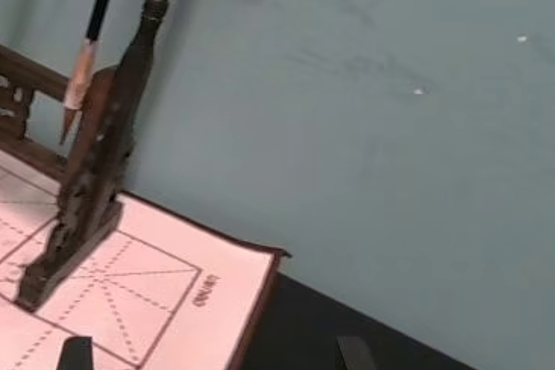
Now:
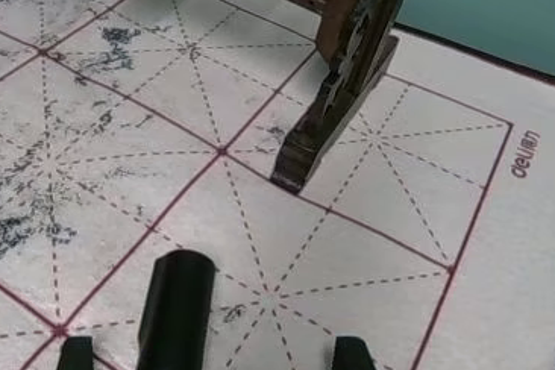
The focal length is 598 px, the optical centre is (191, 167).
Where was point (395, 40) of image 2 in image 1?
[120, 204]
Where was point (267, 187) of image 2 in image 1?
[10, 307]
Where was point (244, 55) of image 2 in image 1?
[8, 208]
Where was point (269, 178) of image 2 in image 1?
[13, 300]
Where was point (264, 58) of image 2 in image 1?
[23, 212]
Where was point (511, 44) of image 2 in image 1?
[208, 214]
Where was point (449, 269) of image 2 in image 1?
[137, 367]
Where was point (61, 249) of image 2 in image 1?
out of view
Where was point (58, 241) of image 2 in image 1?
out of view
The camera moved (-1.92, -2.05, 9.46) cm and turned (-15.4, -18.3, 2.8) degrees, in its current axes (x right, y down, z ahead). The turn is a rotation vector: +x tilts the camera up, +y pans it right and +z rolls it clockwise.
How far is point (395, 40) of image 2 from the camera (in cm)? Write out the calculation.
In image 1: (120, 204)
Lens distortion: small
With the camera's turn undone = (120, 204) rotated by (15.4, 18.3, -2.8) degrees = (312, 38)
Shift in x = 312 - 395 = -83 px
Pixels from centre = 312 - 191 = 121 px
Depth = (focal length · move right - pixels from centre · move ahead) / shift = (598 · (-1.92) - 121 · 9.46) / (-83) = (-1148.16 - 1144.66) / (-83) = -2292.82 / (-83) = 27.6 cm
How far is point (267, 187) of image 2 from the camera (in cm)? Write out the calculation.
In image 1: (10, 307)
Lens distortion: small
With the camera's turn undone = (10, 307) rotated by (15.4, 18.3, -2.8) degrees = (212, 144)
Shift in x = 212 - 267 = -55 px
Pixels from centre = 212 - 191 = 21 px
Depth = (focal length · move right - pixels from centre · move ahead) / shift = (598 · (-1.92) - 21 · 9.46) / (-55) = (-1148.16 - 198.66) / (-55) = -1346.82 / (-55) = 24.5 cm
